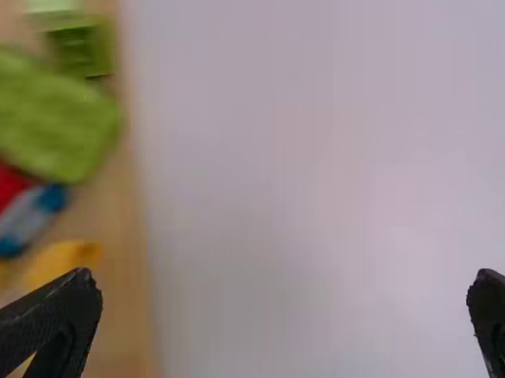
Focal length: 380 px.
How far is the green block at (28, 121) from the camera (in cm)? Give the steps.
Real size: about 5.3 cm
Edges: (10, 161), (52, 73)
Size in pixels = sqrt((52 - 10)^2 + (161 - 73)^2) = 98 px
Distance from the camera = focal length * real size / size in pixels = 380 * 5.3 / 98 = 20.6 cm
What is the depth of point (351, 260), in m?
0.233
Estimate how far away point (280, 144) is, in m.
0.245
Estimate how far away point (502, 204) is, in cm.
24.6
